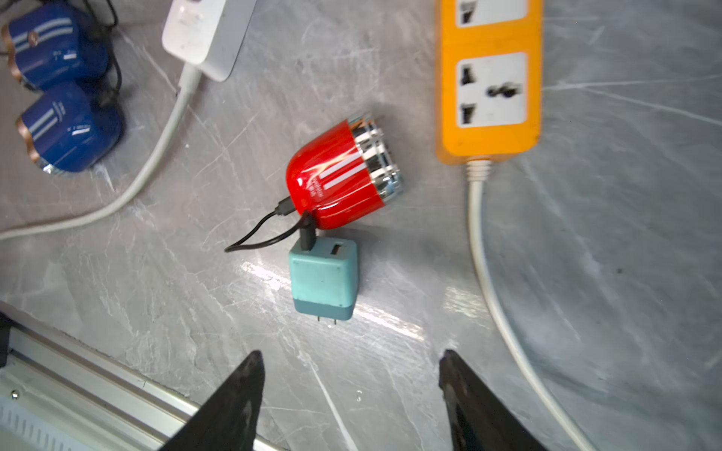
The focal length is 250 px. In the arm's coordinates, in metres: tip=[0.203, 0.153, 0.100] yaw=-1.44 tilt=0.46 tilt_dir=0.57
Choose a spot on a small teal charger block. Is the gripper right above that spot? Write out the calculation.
Small teal charger block: pixel (324, 279)
Where the gripper would land: (380, 288)
Gap right in the picture ≈ -0.031 m
Gap up in the picture ≈ 0.013 m
Picture right, in the arm's axes = (cos(yaw), sin(yaw)) = (cos(-1.44), sin(-1.44)) = (0.130, -0.991)
Picture up, in the arm's axes = (-sin(yaw), cos(yaw)) = (0.991, 0.130)
Move = gap right × picture right + gap up × picture up = -0.031 × (0.130, -0.991) + 0.013 × (0.991, 0.130) = (0.009, 0.032) m
Goal = tip + move = (0.203, 0.153) + (0.009, 0.032) = (0.212, 0.185) m
Length of the move = √(0.009² + 0.032²) = 0.033 m
Lined up (within 0.02 m)? 0.033 ≥ 0.02, so no
